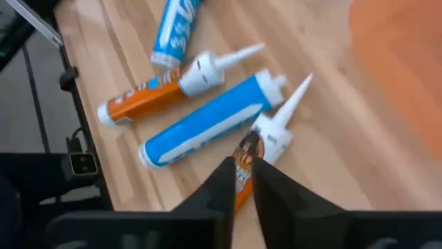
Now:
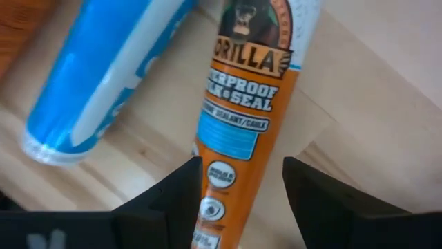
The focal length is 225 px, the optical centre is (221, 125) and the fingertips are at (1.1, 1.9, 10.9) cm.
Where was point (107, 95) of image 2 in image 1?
[185, 147]
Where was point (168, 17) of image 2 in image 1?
[227, 128]
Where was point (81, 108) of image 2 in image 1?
[172, 147]
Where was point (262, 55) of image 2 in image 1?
[248, 160]
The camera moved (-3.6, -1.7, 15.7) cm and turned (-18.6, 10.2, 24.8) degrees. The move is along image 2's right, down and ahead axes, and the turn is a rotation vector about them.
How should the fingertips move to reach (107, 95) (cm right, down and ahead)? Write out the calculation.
In image 1: (185, 147)
Lens distortion: small, but the shift is too small to rely on once the turn is undone
Estimated depth ≈ 13.9 cm
Right of the camera = (x - centre x) * depth / focal length = (107 - 221) * 13.9 / 225 = -7.0 cm
Down from the camera = (y - centre y) * depth / focal length = (95 - 125) * 13.9 / 225 = -1.9 cm
Offset = (right, down, depth) - fingertips = (-7.0, -1.9, 13.9) - (1.1, 1.9, 10.9) = (-8.1, -3.8, 3.0) cm
Would closing now pinch that exact spot? no
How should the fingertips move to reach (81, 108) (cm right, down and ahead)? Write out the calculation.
In image 1: (172, 147)
Lens distortion: small
Corrected for the turn = (172, 147) rotated by (18.6, -10.2, -24.8) degrees = (127, 103)
Parallax in x = 127 - 81 = 46 px
Pixels from centre = 127 - 221 = -94 px
Depth = (focal length * move right - pixels from centre * move ahead) / parallax = (225 * (-3.6) - (-94) * 15.7) / 46 = (-810 - (-1475.8)) / 46 = 665.8 / 46 = 14.5 cm
Right of the camera = (x - centre x) * depth / focal length = (81 - 221) * 14.5 / 225 = -9.0 cm
Down from the camera = (y - centre y) * depth / focal length = (108 - 125) * 14.5 / 225 = -1.1 cm
Offset = (right, down, depth) - fingertips = (-9.0, -1.1, 14.5) - (1.1, 1.9, 10.9) = (-10.1, -3.0, 3.6) cm
Would closing now pinch that exact spot? no
